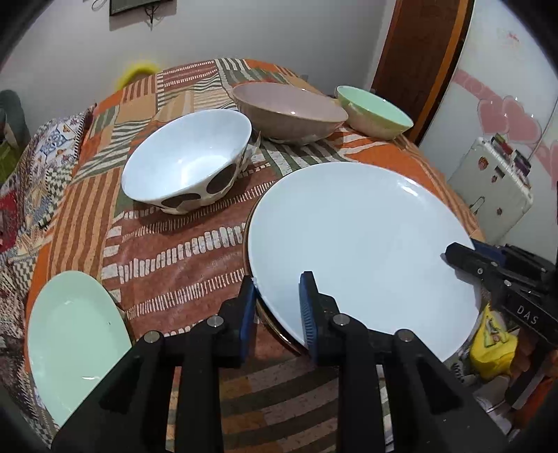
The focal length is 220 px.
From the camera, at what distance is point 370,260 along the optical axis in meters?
0.16

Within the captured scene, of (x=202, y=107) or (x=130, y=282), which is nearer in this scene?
(x=130, y=282)

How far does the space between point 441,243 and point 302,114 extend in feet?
0.86

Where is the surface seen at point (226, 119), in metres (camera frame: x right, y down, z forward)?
(-0.061, -0.120, 0.215)

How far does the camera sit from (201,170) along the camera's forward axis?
0.23 m

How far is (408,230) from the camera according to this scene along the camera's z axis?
177 millimetres

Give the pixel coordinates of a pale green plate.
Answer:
(73, 342)

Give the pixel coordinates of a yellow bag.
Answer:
(492, 344)

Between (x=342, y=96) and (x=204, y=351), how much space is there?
1.135 ft

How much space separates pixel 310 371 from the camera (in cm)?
10.7

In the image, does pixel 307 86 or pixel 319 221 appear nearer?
pixel 319 221

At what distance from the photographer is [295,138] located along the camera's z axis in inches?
9.41

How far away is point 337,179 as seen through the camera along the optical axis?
19.1 cm

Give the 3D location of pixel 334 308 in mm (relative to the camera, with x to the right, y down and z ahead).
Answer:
(24, 36, 85)

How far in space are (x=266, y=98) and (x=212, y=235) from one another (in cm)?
23.0

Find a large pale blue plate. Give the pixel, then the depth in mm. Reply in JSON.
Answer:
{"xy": [362, 251], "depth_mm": 162}

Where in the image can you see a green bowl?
(373, 111)

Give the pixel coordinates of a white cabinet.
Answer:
(488, 188)

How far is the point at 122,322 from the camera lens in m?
0.12

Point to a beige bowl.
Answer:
(289, 111)

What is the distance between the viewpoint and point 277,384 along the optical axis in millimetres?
102

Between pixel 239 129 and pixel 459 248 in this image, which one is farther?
pixel 239 129

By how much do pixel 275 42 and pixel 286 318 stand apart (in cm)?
172.0
